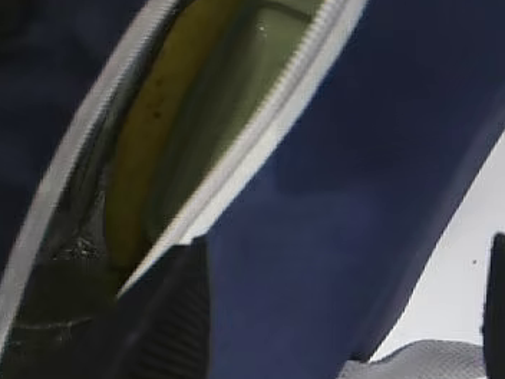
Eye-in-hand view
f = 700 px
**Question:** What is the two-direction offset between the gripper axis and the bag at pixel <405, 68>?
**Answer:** 0.015 meters right; 0.023 meters up

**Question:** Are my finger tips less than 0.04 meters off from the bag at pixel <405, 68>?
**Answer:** no

